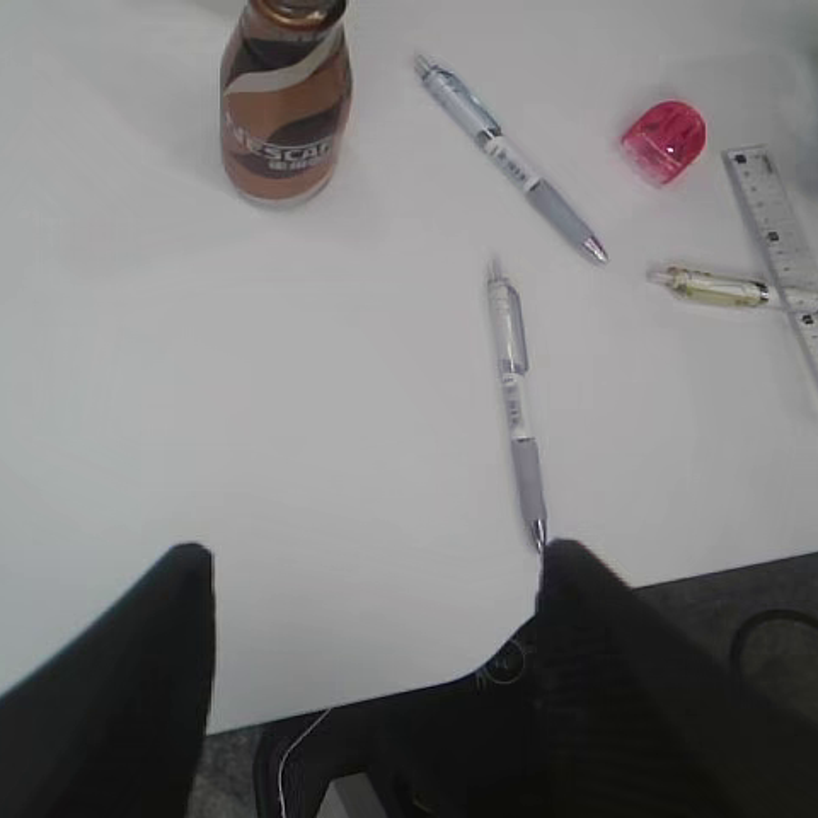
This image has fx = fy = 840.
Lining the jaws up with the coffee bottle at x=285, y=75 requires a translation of 3.3 cm to the left and 6.6 cm up.
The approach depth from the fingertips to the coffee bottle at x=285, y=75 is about 24.1 cm.
